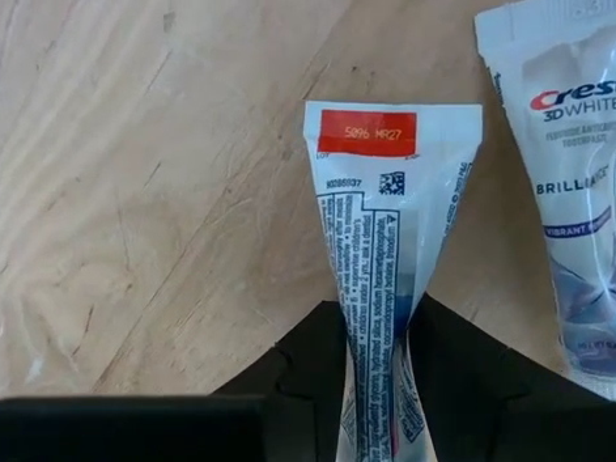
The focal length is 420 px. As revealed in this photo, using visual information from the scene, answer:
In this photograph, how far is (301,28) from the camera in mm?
86

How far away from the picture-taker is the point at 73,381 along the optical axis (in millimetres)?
117

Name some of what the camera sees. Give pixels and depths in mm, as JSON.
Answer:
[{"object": "pale wood-grain table", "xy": [109, 191], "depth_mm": 99}, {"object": "held tube", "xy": [386, 219], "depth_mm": 87}]

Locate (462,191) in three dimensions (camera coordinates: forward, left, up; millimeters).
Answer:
(89, -33, 8)

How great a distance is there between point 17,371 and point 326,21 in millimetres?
118

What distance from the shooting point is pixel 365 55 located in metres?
0.09

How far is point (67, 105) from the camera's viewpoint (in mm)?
94

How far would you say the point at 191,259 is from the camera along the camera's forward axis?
0.10 metres

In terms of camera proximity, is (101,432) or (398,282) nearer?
(101,432)

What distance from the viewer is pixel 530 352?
0.351 feet

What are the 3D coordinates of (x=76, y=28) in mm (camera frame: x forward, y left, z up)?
(89, 47, 41)

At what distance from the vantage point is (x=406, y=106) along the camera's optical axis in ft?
0.29

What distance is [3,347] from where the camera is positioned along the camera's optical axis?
115 millimetres

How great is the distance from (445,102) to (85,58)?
7.6 centimetres

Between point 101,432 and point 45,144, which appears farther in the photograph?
point 45,144

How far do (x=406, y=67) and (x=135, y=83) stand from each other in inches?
2.25

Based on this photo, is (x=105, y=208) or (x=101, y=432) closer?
(x=101, y=432)

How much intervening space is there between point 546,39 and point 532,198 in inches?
1.33
